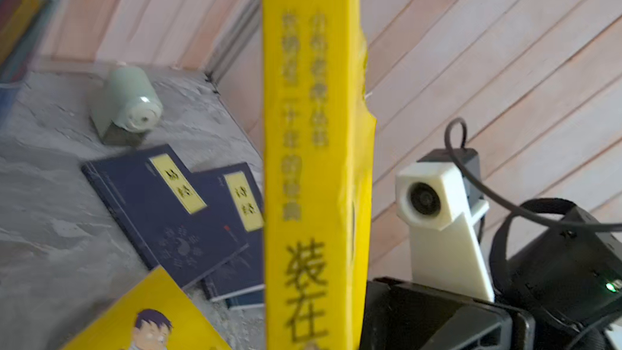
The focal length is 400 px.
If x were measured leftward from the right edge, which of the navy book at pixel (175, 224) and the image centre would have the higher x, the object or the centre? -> the object
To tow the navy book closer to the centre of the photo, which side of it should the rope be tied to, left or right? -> right
